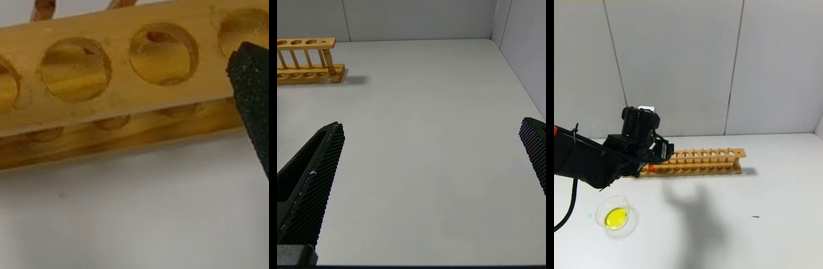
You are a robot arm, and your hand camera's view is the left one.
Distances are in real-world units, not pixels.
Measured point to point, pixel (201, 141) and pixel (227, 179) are 2.0 cm apart.
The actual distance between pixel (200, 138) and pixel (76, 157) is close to 6.2 cm.
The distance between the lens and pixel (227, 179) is 29.7 cm.
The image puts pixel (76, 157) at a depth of 27.1 cm.
